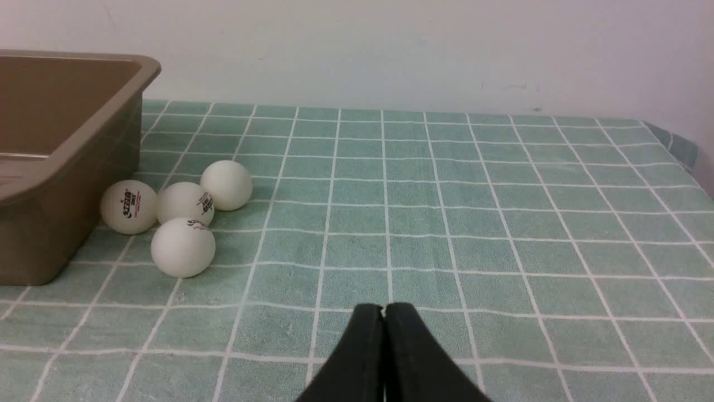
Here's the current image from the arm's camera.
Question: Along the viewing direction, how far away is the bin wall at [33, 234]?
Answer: About 31.1 cm

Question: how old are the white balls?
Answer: I can't tell their age from a photo.

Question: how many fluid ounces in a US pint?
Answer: There are 16 US fluid ounces in a US pint.

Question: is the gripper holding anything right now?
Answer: No, there's nothing in the gripper.

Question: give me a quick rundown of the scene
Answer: A green surface with a grid of pale lines fills most of the view, with a plain pale wall behind it. A brown container sits at the left edge with a small cluster of white round objects next to it, some with dark markings. Dark gripper fingers poke in at the bottom, and the rest of the surface is clear.

